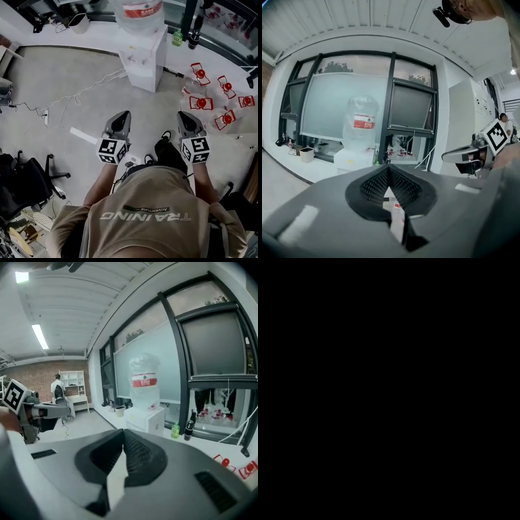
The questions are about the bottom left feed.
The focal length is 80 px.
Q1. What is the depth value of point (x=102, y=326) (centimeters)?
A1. 160.7 cm from the camera.

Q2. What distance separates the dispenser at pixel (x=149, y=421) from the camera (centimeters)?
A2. It's 51.5 cm away.

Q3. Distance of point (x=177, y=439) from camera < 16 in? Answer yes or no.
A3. no

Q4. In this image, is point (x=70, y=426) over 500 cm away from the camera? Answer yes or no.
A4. no

